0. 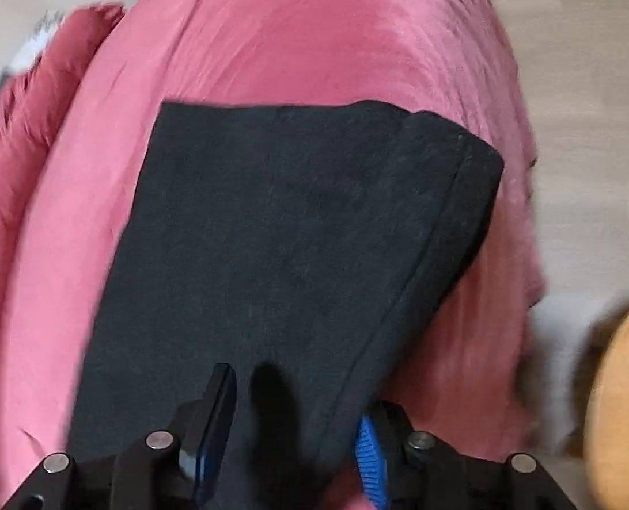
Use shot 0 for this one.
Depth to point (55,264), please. It's 0.367 metres away.
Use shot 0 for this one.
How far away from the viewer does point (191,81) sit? About 0.273 metres.
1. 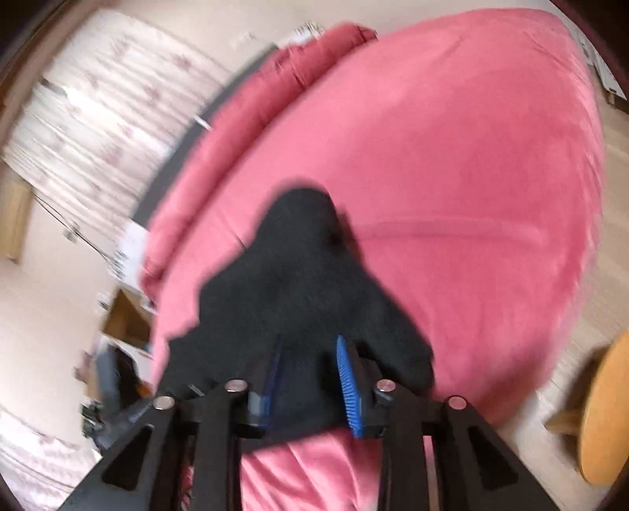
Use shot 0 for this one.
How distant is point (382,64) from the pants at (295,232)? About 0.106 metres, straight-line.
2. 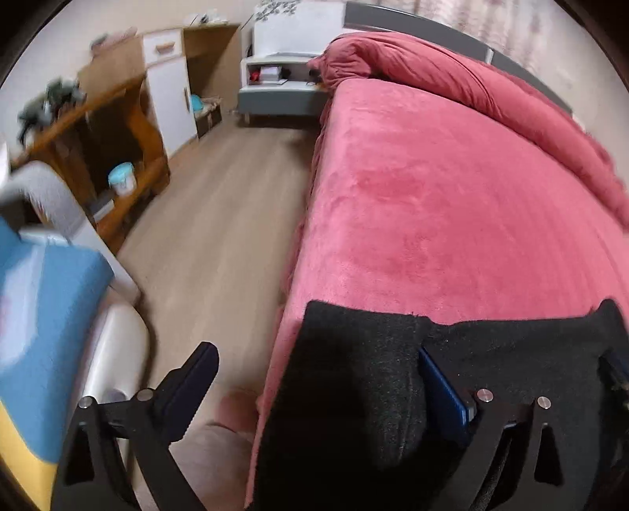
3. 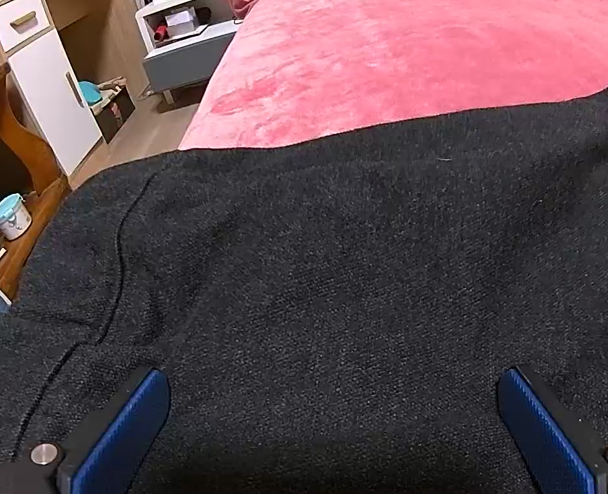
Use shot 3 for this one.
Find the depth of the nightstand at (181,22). Looks like 1.327 metres.
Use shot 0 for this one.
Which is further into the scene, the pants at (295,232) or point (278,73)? My answer is point (278,73).
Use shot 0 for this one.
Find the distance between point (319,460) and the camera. Point (319,460) sits about 0.098 metres away.
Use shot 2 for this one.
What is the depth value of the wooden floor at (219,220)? Roughly 0.789 metres from the viewpoint.
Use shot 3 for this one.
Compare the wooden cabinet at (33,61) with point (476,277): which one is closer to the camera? The closer one is point (476,277).
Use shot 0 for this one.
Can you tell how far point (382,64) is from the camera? Depth: 0.164 metres.
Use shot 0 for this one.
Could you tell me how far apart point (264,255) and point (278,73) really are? roughly 0.132 metres
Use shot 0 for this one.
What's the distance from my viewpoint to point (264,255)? 0.138 metres.
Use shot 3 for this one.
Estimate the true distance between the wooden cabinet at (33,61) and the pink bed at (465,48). It's about 1.212 metres.
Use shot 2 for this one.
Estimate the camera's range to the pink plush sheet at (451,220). Somewhere near 0.170 metres.
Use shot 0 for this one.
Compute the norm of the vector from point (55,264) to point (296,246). They're about 0.400 metres apart.
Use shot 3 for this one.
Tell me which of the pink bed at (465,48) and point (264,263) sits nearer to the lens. Point (264,263) is closest.
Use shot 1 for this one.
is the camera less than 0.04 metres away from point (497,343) no
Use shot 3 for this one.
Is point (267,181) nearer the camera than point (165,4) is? yes
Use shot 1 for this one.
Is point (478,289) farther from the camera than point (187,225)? no
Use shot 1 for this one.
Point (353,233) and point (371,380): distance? approx 0.149 metres
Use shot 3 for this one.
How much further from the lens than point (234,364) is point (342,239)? Close to 0.021 metres.
